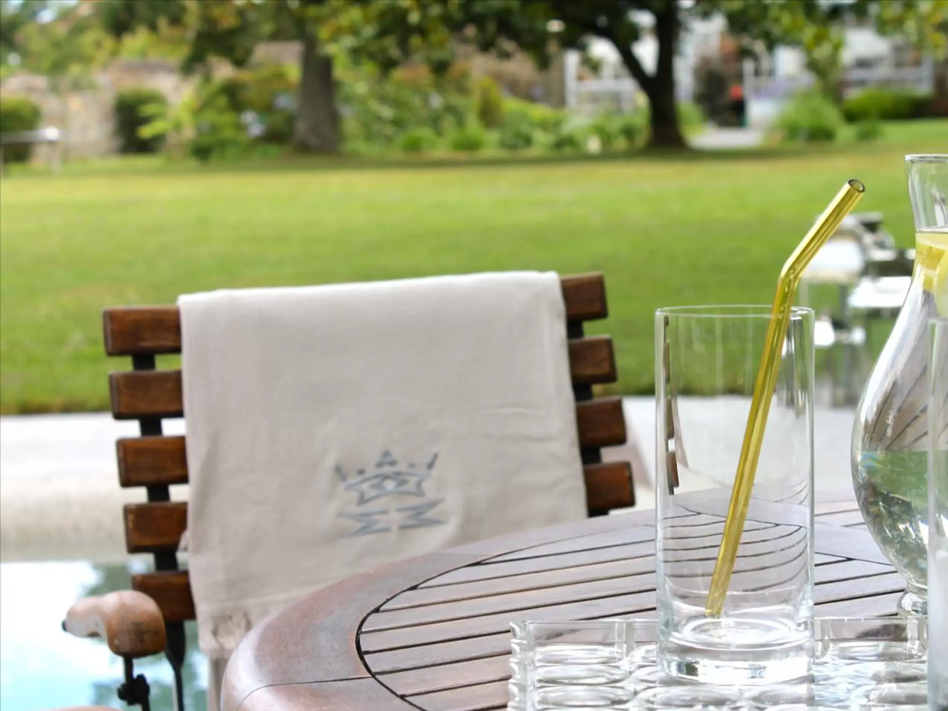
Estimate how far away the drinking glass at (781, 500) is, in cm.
123.9
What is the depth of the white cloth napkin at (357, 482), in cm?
201.3
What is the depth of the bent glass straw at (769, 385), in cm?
123.1
